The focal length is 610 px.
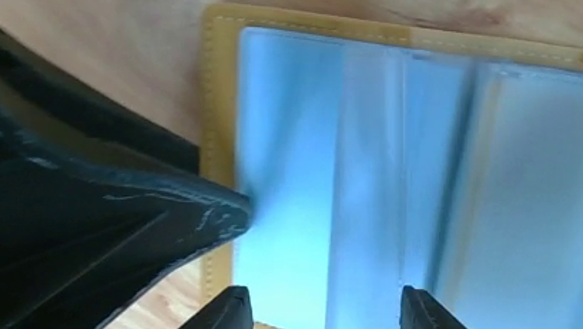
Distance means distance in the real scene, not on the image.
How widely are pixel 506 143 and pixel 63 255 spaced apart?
0.111 m

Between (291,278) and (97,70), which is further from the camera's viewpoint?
(97,70)

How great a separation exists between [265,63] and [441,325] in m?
0.094

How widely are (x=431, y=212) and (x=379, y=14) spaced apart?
56mm

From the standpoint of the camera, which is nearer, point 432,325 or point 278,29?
point 432,325

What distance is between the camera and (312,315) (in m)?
0.194

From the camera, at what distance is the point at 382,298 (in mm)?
173

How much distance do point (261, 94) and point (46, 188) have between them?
6.8 cm

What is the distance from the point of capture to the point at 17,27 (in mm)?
224

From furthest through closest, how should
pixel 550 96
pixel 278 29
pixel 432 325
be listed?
1. pixel 278 29
2. pixel 550 96
3. pixel 432 325

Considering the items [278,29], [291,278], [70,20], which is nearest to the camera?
[278,29]

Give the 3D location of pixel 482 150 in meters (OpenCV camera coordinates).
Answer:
(0.049, -0.004, 0.155)

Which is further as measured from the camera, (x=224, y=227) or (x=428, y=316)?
(x=224, y=227)

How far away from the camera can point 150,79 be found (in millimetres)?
207

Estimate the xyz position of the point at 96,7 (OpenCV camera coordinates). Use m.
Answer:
(-0.063, -0.050, 0.209)

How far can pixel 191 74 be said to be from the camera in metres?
0.200

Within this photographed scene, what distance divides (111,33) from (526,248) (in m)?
0.146

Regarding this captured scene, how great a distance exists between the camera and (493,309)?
16.4cm

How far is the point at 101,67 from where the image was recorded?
21.3 centimetres

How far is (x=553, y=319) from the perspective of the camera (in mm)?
158

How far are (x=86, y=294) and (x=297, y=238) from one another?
6.3 cm

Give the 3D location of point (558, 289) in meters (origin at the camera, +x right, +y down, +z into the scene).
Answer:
(0.071, 0.033, 0.156)

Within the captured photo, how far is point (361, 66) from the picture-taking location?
0.164 m
